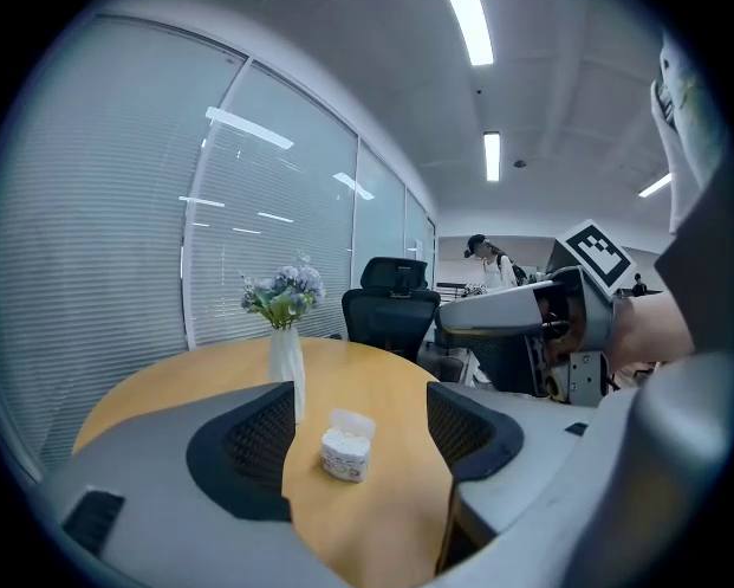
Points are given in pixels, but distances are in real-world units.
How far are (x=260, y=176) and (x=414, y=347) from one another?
1293mm

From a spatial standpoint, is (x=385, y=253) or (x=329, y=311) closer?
(x=329, y=311)

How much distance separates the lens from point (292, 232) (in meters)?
1.002

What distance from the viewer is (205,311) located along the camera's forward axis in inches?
25.39

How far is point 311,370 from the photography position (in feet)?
1.853

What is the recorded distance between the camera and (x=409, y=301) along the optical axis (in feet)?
2.847

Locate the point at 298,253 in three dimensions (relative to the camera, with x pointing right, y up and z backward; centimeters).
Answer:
(-42.6, 25.0, -105.2)

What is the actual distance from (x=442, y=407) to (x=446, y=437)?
0.015 metres

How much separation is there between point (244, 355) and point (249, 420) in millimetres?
750

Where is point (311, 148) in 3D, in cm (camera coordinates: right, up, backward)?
(-38.6, 101.7, -101.0)

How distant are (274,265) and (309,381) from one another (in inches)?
27.57

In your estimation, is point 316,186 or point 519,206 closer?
point 316,186

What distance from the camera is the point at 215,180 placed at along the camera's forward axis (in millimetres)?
600

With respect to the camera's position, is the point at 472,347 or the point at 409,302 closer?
the point at 472,347

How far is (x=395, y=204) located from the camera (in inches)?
82.98

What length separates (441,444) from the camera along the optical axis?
6.8 cm

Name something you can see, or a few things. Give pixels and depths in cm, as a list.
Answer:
- container (345, 447): 20.8 cm

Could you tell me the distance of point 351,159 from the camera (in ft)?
4.473
